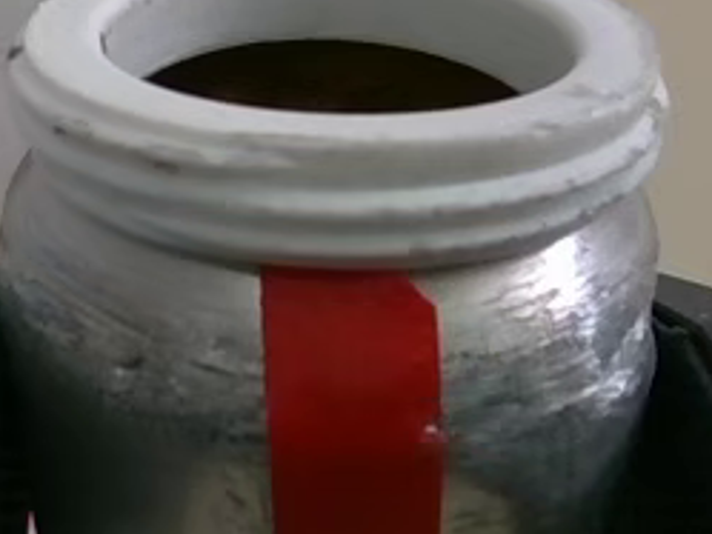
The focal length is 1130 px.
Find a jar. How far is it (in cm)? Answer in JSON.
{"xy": [330, 244], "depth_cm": 6.4}
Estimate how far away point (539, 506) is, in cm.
7.0
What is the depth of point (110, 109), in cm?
6.5
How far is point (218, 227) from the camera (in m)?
0.064
